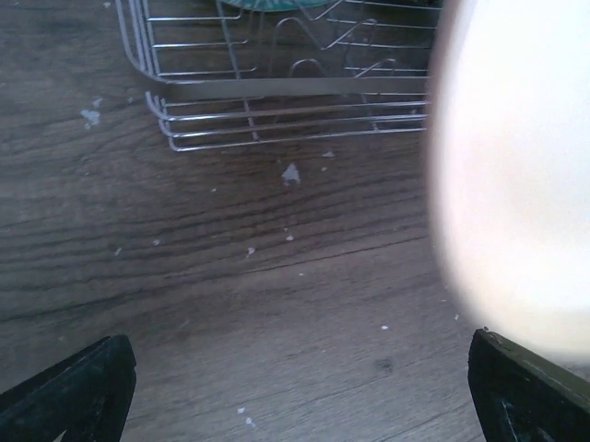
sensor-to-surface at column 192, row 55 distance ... 0.327m
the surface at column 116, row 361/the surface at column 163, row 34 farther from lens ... The surface at column 163, row 34
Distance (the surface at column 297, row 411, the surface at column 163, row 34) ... 0.335m
